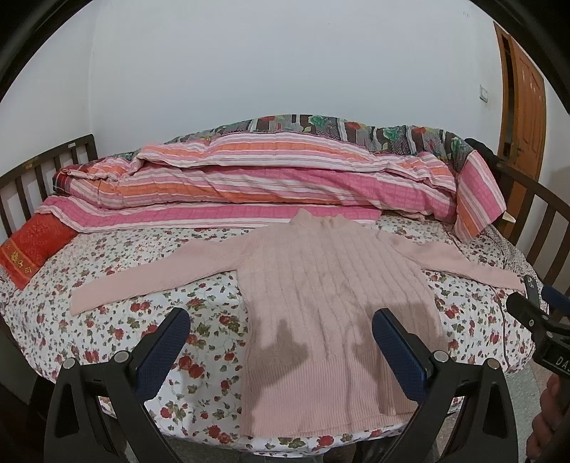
Check whether the distance from the camera to point (247, 323) is below 6 in. Format: JSON
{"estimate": false}
Based on this photo, what's the distance between the flowered bedsheet at (200, 321) and point (278, 94)? I need it in inches. Format: JSON
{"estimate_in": 31.5}
What's the range from the camera to the striped quilts at (249, 185)? I need it in inches. Format: JSON
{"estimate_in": 23.1}
Which one is farther, camera-wise: point (328, 267) or the flowered bedsheet at (200, 321)? Format: JSON
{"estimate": "point (328, 267)"}
Need depth of point (259, 349) from the camera. I need it in inches. Format: JSON
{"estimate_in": 10.9}
Work out how far point (366, 335) is from the camera's viewpoint. I need it in inches. Format: JSON
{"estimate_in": 11.1}
